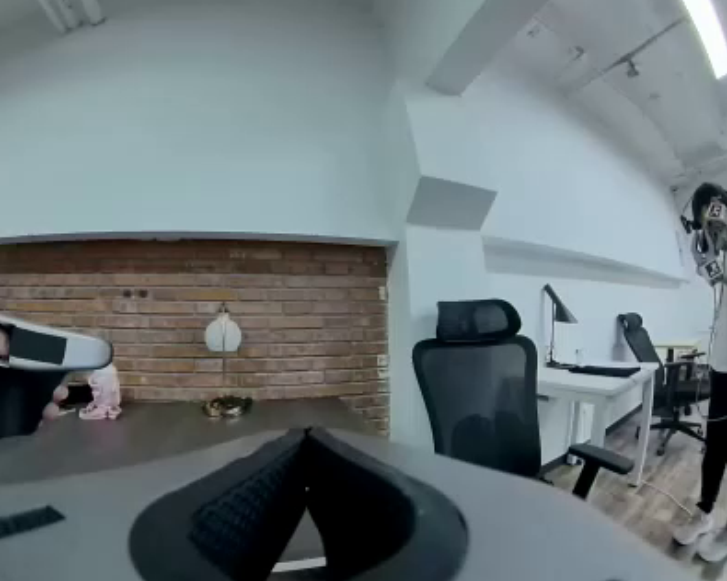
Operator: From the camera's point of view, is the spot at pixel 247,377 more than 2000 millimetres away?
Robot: Nope.
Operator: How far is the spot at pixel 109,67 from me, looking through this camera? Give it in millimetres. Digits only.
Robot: 764
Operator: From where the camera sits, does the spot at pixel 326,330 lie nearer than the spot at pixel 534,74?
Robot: Yep.
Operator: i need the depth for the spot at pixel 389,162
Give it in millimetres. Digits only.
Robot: 1208
